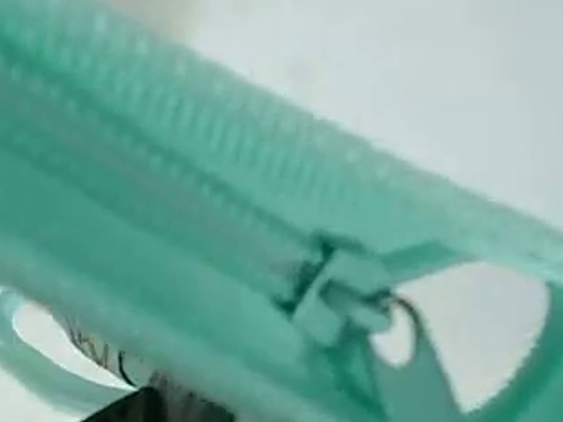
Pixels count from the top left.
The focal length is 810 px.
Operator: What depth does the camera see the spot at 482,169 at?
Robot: about 35.5 centimetres
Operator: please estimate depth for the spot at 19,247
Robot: about 8.8 centimetres
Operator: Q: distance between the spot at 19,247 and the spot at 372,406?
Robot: about 4.6 centimetres
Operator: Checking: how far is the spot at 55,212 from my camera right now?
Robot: about 9.0 centimetres
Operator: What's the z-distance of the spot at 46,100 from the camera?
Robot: about 9.1 centimetres
